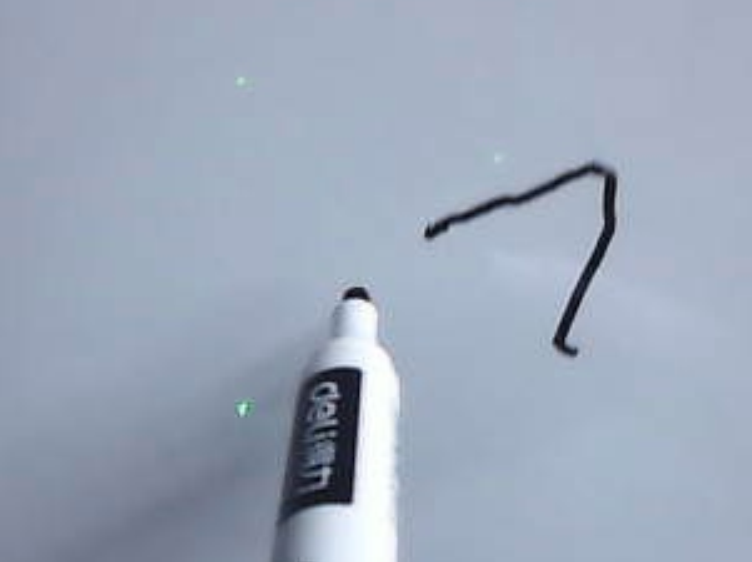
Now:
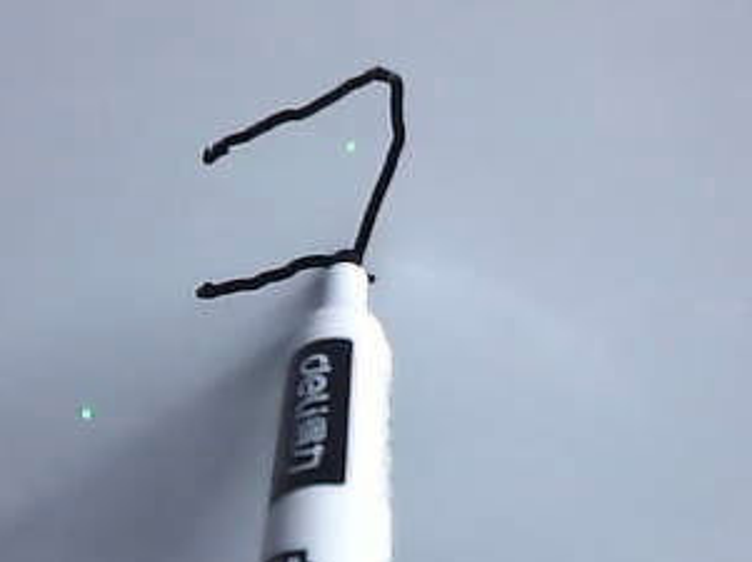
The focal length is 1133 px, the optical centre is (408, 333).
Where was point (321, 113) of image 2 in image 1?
[537, 201]
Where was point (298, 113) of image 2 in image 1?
[516, 199]
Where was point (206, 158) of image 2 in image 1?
[427, 234]
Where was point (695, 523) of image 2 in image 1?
out of view
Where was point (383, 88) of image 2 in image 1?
[597, 181]
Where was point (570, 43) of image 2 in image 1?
out of view
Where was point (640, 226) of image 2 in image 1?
out of view
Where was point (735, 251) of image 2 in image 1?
out of view
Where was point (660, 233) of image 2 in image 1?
out of view
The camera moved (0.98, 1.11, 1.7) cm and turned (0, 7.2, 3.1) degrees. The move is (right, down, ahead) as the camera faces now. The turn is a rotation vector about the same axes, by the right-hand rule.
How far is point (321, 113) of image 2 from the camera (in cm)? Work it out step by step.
In image 1: (537, 201)
Lens distortion: small
Corrected for the turn = (537, 201) rotated by (0, -7.2, -3.1) degrees = (387, 199)
Disparity in y = 199 - 113 = 86 px
Pixels from centre = 199 - 333 = -134 px
Depth = (focal length * move down - pixels from centre * move ahead) / disparity = (1133 * 1.11 - (-134) * 1.7) / 86 = (1257.63 - (-227.8)) / 86 = 1485.43 / 86 = 17.3 cm
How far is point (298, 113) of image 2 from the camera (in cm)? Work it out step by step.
In image 1: (516, 199)
Lens distortion: small
Corrected for the turn = (516, 199) rotated by (0, -7.2, -3.1) degrees = (366, 198)
Disparity in y = 198 - 113 = 85 px
Pixels from centre = 198 - 333 = -135 px
Depth = (focal length * move down - pixels from centre * move ahead) / disparity = (1133 * 1.11 - (-135) * 1.7) / 85 = (1257.63 - (-229.5)) / 85 = 1487.13 / 85 = 17.5 cm
